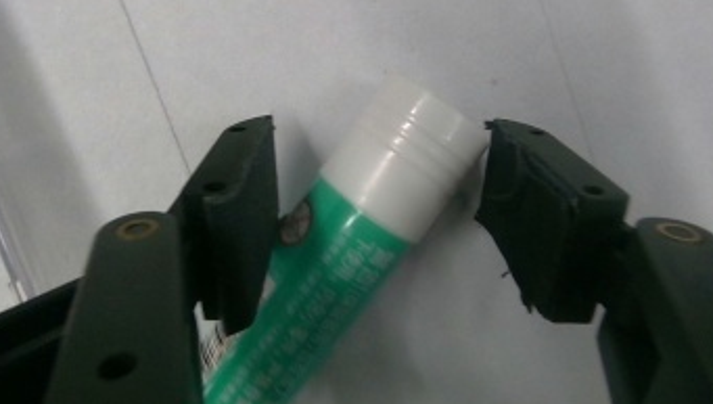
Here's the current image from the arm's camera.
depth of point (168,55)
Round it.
0.11 m
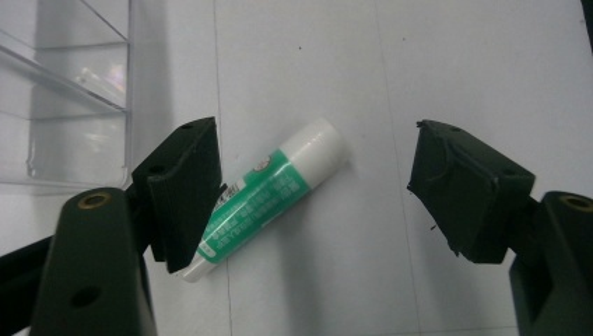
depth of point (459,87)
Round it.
0.16 m
